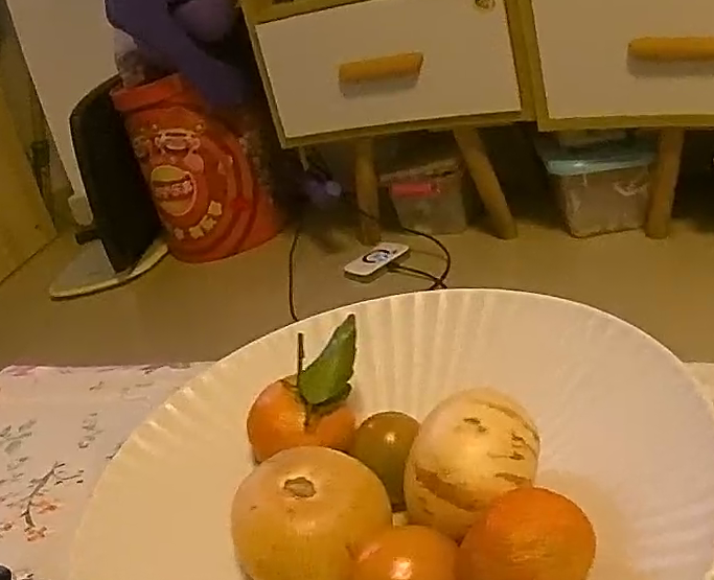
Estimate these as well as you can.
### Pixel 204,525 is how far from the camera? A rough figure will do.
10 inches

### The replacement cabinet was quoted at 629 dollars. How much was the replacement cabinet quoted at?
The replacement cabinet was quoted at 629 dollars.

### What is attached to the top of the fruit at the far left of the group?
A stem with a green leaf

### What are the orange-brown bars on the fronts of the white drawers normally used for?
Pulling the drawers open

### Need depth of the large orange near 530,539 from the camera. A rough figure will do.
7 inches

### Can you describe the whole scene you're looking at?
A large white bowl with ridged sides holds several round fruits in orange, yellow and green tones, and it sits on a pale floral cloth. Behind it on the floor are a red patterned bin-like container and a small white device with a dark cable. White-fronted drawers on wooden legs stand at the back, with plastic boxes underneath.

